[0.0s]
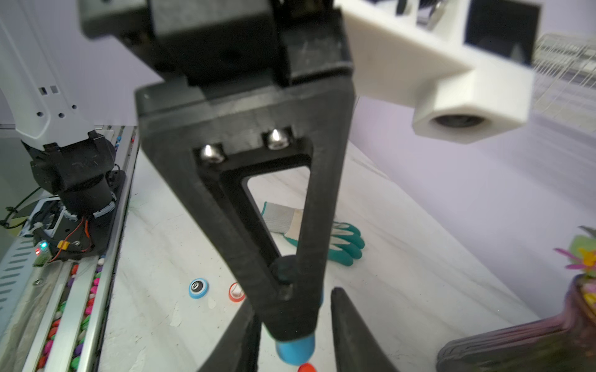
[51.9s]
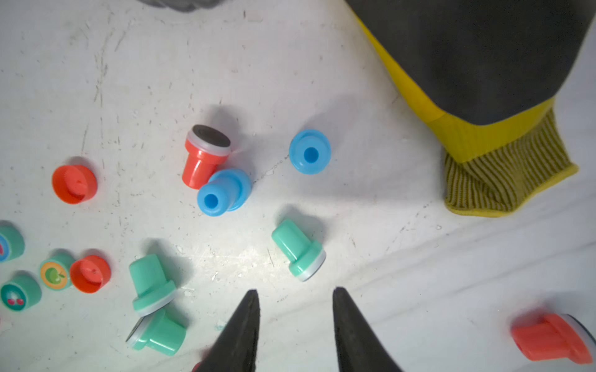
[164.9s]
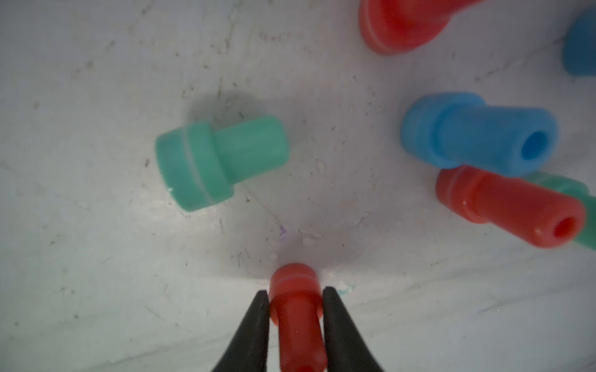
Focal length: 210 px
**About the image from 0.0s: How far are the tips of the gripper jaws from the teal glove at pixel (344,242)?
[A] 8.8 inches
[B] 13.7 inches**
[B]

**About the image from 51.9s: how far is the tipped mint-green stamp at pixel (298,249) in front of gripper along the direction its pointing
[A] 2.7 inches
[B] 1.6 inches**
[B]

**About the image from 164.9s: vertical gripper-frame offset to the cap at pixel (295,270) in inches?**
0.2 inches up

